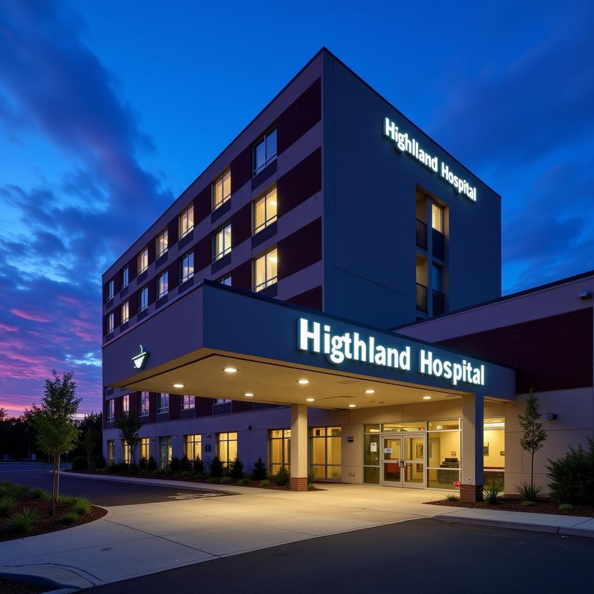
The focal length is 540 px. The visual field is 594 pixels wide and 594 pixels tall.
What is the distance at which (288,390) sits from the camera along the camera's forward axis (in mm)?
18062

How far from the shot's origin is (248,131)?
31297 mm

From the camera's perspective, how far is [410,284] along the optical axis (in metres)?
28.4

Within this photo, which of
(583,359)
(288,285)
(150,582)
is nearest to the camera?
(150,582)

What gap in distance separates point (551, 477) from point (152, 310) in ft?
109

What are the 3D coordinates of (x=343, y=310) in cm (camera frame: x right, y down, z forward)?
(211, 62, 2447)

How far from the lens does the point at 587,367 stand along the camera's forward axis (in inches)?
725

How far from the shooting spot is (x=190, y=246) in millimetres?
37625

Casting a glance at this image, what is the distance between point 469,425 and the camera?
58.8 feet

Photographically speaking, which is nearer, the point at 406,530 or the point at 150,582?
the point at 150,582

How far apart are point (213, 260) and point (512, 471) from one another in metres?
21.8

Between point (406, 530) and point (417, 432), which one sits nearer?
point (406, 530)

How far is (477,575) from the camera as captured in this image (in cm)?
849

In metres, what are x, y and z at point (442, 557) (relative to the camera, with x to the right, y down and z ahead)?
(2.61, 4.69, 9.74)

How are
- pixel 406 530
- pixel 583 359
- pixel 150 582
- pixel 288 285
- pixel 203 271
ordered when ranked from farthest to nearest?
pixel 203 271 → pixel 288 285 → pixel 583 359 → pixel 406 530 → pixel 150 582

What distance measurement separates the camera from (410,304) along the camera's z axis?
92.8 feet

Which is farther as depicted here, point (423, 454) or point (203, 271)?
point (203, 271)

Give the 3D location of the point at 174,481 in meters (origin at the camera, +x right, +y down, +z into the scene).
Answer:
(-6.72, 10.12, 29.66)

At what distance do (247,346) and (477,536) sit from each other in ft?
21.5

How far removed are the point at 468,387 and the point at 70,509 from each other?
12.8 metres

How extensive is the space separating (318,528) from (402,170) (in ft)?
68.4

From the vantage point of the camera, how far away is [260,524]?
13367 mm

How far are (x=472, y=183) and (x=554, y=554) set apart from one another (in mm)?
27993
